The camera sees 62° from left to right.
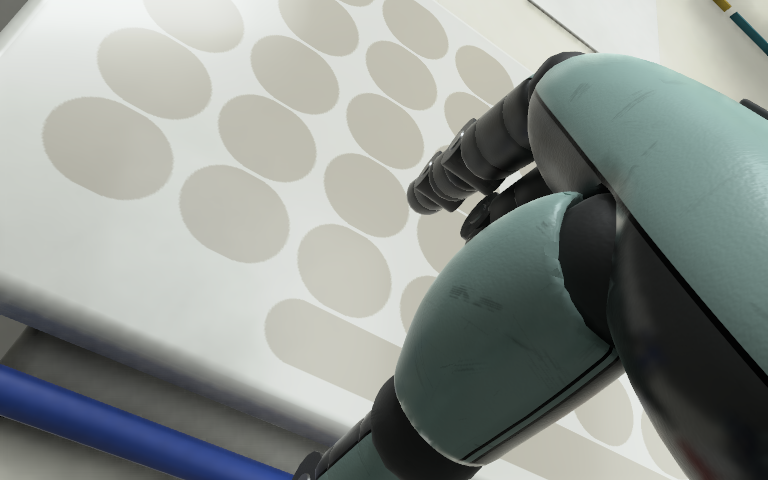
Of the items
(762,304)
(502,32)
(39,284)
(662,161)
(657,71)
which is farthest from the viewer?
(502,32)

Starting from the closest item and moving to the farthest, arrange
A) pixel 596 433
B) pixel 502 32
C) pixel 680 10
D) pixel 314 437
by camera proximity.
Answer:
pixel 314 437
pixel 596 433
pixel 502 32
pixel 680 10

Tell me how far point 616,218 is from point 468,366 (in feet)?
0.10

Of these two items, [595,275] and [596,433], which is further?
[596,433]

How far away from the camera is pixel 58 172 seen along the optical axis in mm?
248

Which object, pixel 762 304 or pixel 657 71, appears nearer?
pixel 762 304

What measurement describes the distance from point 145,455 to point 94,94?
14.7cm

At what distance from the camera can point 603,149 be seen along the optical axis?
9.4 centimetres

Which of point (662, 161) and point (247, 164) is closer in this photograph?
point (662, 161)

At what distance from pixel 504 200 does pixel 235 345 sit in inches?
5.42

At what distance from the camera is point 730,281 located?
0.07m

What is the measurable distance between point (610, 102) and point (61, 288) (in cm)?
20.4

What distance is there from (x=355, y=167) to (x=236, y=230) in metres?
0.08

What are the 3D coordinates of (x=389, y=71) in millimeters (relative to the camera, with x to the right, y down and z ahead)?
(3, -98, 376)

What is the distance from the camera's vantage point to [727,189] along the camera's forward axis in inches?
2.84

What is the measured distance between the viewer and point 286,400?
26.2cm

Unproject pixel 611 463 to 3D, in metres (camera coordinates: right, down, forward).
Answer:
(0.123, 0.120, 0.348)

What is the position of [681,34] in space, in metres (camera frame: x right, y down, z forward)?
(0.327, -0.226, 0.710)

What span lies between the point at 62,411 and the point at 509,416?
0.19 metres

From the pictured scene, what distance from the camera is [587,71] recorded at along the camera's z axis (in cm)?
11.4

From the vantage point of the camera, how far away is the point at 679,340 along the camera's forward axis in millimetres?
67

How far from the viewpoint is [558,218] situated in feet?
0.30

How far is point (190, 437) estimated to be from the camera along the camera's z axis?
25.1 cm
